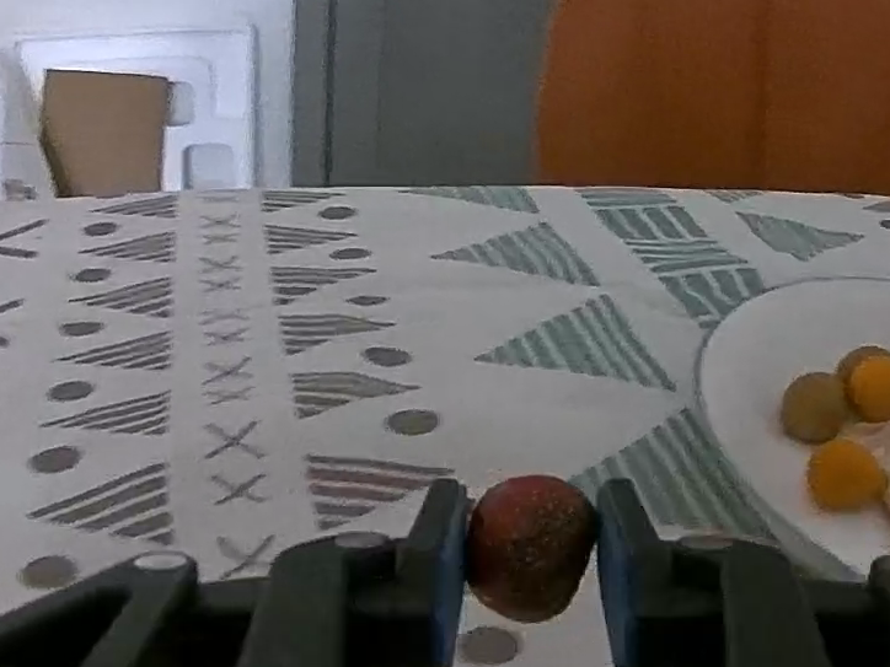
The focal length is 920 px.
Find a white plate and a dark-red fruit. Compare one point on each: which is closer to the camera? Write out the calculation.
White plate: pixel (744, 350), depth ≈ 34.4 cm
Dark-red fruit: pixel (531, 547), depth ≈ 13.0 cm
Comparison: 13.0 < 34.4
Closer: dark-red fruit
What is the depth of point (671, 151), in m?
0.775
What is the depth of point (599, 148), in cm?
72.4
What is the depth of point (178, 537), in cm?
26.6
